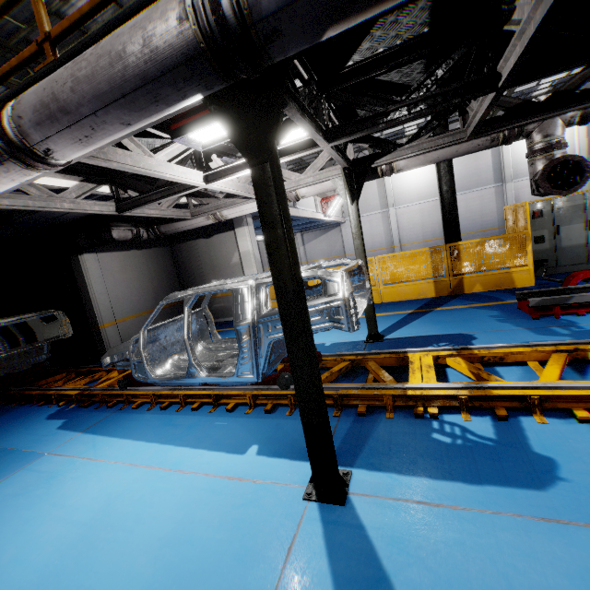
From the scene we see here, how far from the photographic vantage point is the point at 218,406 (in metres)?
4.60

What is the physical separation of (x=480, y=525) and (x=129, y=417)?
16.0ft

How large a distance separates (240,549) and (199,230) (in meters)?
10.5

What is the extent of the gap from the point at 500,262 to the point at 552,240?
6.85ft

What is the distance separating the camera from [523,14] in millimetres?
2488

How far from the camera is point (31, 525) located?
2.88m

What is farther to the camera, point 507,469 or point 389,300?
point 389,300

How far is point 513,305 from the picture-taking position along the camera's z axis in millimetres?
6660

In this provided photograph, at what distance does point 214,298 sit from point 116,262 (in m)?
3.50

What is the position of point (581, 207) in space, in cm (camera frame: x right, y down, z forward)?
(806, -245, 830)

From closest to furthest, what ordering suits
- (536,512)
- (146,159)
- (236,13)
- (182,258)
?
(236,13)
(536,512)
(146,159)
(182,258)

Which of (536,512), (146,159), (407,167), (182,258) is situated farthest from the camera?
(182,258)

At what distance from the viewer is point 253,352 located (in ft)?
12.8

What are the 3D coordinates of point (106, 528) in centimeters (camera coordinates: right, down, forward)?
(-170, 211, 266)

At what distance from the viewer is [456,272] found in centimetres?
859

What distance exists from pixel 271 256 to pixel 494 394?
2.82m

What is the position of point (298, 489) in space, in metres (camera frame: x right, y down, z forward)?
(0.03, 1.77, 2.68)

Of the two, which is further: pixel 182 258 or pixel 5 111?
pixel 182 258

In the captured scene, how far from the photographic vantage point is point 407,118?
3.51m

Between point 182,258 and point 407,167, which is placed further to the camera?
point 182,258

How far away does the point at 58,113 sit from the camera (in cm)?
208

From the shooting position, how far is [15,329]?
879 centimetres

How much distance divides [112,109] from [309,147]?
8.44 feet
